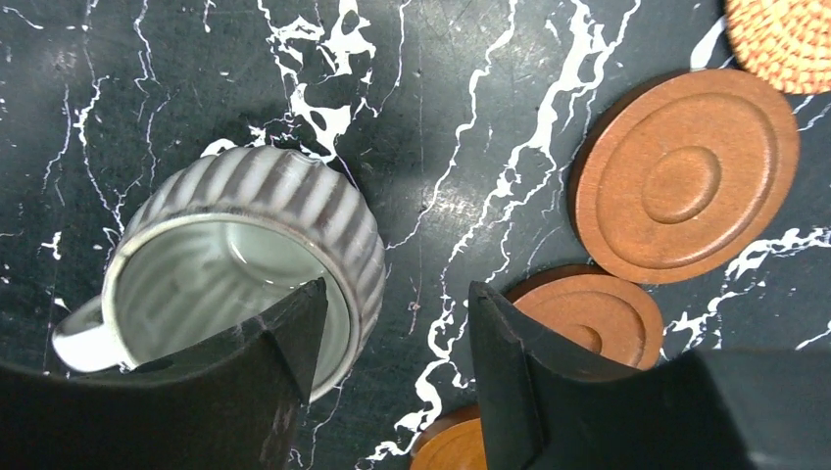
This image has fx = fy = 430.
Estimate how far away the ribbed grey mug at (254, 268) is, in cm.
13.9
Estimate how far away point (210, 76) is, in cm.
18.0
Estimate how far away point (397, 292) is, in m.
0.234
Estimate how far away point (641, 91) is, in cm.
18.8
